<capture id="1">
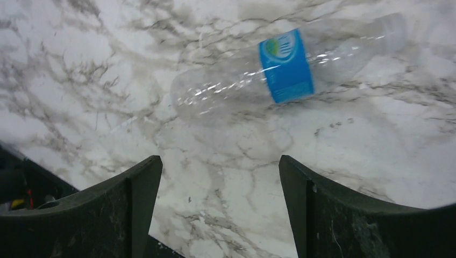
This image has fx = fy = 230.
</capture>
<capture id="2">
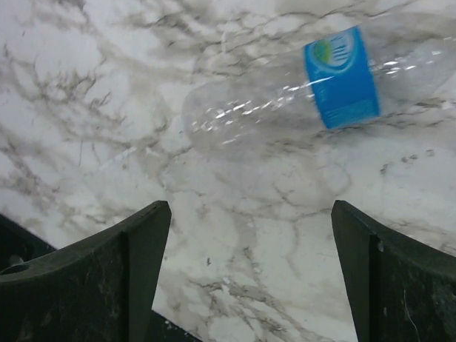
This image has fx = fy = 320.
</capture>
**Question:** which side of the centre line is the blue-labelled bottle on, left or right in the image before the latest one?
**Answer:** Right

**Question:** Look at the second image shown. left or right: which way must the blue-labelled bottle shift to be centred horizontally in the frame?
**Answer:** Left

